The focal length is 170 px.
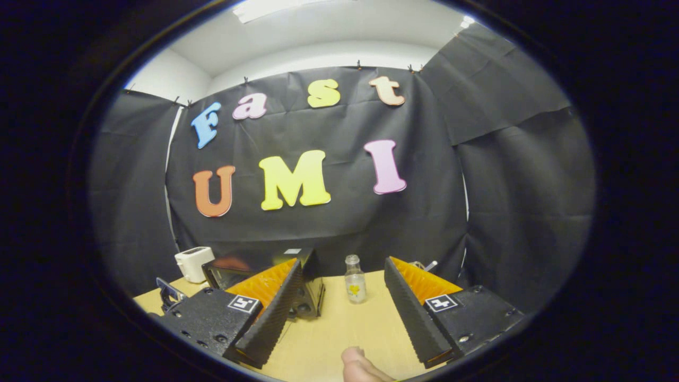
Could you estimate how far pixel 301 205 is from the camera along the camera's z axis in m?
0.815

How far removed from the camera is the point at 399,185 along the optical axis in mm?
802

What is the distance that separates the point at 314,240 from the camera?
80.1cm

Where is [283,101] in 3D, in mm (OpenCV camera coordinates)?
(-347, -643, 852)

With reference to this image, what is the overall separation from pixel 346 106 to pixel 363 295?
3.334 ft

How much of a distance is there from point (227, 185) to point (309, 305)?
2.584ft

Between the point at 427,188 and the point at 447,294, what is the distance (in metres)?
0.832

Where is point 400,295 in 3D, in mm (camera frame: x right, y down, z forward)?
(41, 80, 93)

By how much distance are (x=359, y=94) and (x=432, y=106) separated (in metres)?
0.463

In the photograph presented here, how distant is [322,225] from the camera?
2.647 feet

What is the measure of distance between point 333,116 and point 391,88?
453 millimetres

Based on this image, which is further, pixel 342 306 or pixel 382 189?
pixel 382 189

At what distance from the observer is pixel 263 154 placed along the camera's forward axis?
2.702 feet

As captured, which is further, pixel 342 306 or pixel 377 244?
pixel 377 244

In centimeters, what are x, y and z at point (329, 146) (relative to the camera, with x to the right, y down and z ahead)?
(-5.5, -27.7, 83.7)

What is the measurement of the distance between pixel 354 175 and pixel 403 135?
1.208 ft

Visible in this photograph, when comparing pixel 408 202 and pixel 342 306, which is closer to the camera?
pixel 342 306

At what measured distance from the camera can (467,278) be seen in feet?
2.179

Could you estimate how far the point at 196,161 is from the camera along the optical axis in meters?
0.769

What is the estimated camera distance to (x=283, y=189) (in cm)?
81.9

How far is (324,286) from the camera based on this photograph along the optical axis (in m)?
0.589
